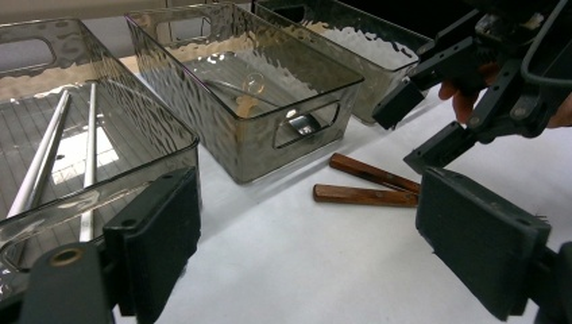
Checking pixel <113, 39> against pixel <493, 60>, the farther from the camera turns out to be pixel <113, 39>.
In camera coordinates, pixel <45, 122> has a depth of 30.3 centimeters.
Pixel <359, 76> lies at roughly 30.0 centimeters from the camera.
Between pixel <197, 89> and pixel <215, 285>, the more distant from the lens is pixel <197, 89>.
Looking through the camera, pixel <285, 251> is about 23.2 centimeters away.
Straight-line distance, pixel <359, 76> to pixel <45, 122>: 33.0 centimeters.
